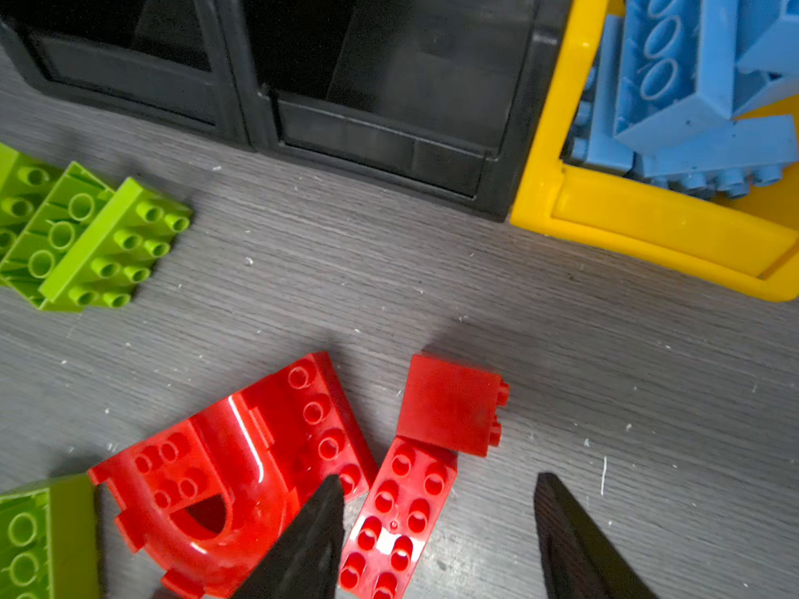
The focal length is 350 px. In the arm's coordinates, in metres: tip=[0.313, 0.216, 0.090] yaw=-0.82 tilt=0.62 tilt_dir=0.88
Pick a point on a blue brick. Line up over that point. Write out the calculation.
Blue brick: at (753, 147)
Where the gripper would land: (460, 443)
Error right in the picture: about 0.121 m
Error up in the picture: about 0.113 m
Picture right, in the arm's axes = (cos(yaw), sin(yaw)) = (cos(-0.82), sin(-0.82)) = (0.682, -0.731)
Picture up, in the arm's axes = (-sin(yaw), cos(yaw)) = (0.731, 0.682)
Move = error right * picture right + error up * picture up = 0.121 * (0.682, -0.731) + 0.113 * (0.731, 0.682) = (0.165, -0.011) m
New position = tip + move = (0.313, 0.216) + (0.165, -0.011) = (0.478, 0.205) m
Length of the move = sqrt(0.165^2 + (-0.011)^2) = 0.165 m
Lined up before moving (within 0.02 m)? 0.165 >= 0.02, so no
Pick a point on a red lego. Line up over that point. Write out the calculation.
Red lego: at (417, 475)
Where the gripper would land: (460, 443)
Error right in the picture: about -0.020 m
Error up in the picture: about -0.016 m
Picture right, in the arm's axes = (cos(yaw), sin(yaw)) = (cos(-0.82), sin(-0.82)) = (0.682, -0.731)
Picture up, in the arm's axes = (-sin(yaw), cos(yaw)) = (0.731, 0.682)
Move = error right * picture right + error up * picture up = -0.020 * (0.682, -0.731) + (-0.016) * (0.731, 0.682) = (-0.025, 0.004) m
New position = tip + move = (0.313, 0.216) + (-0.025, 0.004) = (0.288, 0.220) m
Length of the move = sqrt((-0.025)^2 + 0.004^2) = 0.025 m
Lined up before moving (within 0.02 m)? 0.025 >= 0.02, so no
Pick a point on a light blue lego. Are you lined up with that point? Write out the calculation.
Light blue lego: at (674, 100)
Where the gripper would land: (460, 443)
Error right in the picture: about 0.076 m
Error up in the picture: about 0.117 m
Picture right, in the arm's axes = (cos(yaw), sin(yaw)) = (cos(-0.82), sin(-0.82)) = (0.682, -0.731)
Picture up, in the arm's axes = (-sin(yaw), cos(yaw)) = (0.731, 0.682)
Move = error right * picture right + error up * picture up = 0.076 * (0.682, -0.731) + 0.117 * (0.731, 0.682) = (0.137, 0.024) m
New position = tip + move = (0.313, 0.216) + (0.137, 0.024) = (0.450, 0.240) m
Length of the move = sqrt(0.137^2 + 0.024^2) = 0.139 m
Lined up (within 0.02 m)? 0.139 >= 0.02, so no
